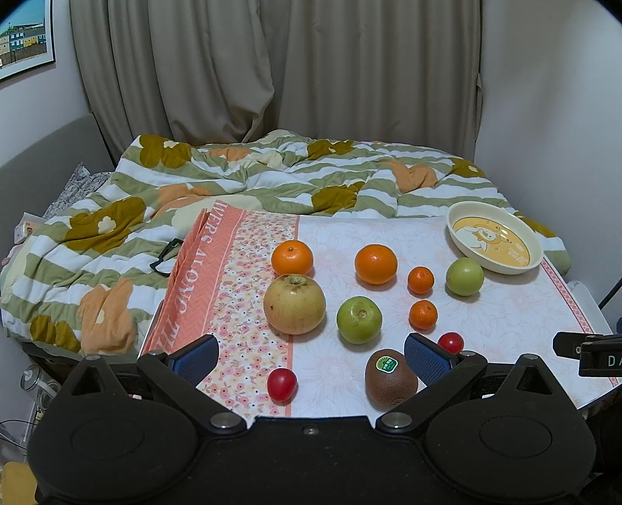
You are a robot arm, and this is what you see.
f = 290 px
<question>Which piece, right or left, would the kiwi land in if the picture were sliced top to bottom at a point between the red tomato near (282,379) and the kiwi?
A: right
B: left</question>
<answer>A</answer>
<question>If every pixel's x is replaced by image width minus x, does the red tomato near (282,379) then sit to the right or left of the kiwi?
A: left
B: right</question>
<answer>B</answer>
